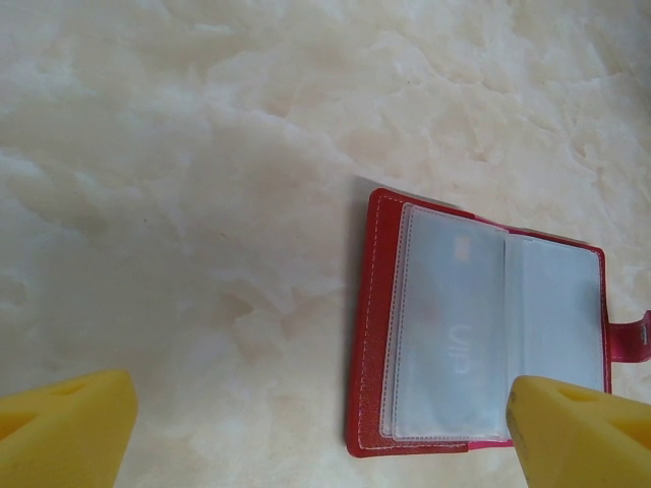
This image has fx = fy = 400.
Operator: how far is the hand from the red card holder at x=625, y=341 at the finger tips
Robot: 200 mm
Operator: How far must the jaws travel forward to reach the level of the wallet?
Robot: 78 mm
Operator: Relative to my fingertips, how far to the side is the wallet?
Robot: right by 66 mm
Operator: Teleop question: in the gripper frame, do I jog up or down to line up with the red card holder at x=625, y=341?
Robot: down
